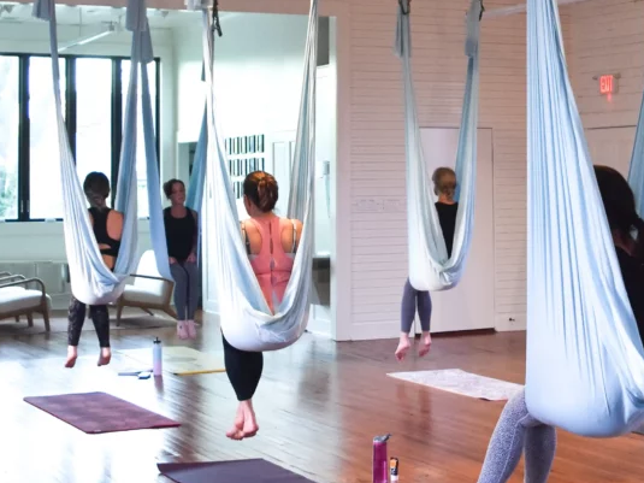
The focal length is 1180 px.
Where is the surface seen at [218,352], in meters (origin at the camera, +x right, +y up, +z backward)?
(-0.92, -0.99, -10.73)

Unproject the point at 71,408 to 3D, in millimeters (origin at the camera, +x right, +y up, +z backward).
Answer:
(-1621, -1086, -7896)

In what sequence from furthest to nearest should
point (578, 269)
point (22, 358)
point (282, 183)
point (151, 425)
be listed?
point (282, 183) → point (22, 358) → point (151, 425) → point (578, 269)

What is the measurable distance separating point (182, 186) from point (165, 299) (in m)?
4.38

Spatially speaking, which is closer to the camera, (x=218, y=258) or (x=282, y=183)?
(x=218, y=258)

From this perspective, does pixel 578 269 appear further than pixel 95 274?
No

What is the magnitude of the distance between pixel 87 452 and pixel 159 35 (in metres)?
9.68

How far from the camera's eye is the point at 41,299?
41.2 feet

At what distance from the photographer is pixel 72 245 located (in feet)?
24.3

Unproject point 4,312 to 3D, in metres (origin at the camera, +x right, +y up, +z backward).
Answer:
(-3.20, -0.71, -12.29)

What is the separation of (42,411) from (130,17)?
2612mm

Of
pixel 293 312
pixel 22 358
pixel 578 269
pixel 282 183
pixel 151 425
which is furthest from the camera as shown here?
pixel 282 183

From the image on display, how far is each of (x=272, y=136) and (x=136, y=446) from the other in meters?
6.69

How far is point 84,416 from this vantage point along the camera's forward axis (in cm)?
763

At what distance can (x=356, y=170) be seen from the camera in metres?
11.2

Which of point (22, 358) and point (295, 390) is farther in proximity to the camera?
point (22, 358)

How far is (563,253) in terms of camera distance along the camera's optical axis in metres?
3.41

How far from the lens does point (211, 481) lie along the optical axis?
5.77m

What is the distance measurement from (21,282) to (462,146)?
7515 mm

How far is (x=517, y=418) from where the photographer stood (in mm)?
3696

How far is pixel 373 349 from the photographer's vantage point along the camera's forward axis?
10.6m

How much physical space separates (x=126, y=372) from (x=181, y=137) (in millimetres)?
6099

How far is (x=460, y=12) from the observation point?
11616 mm
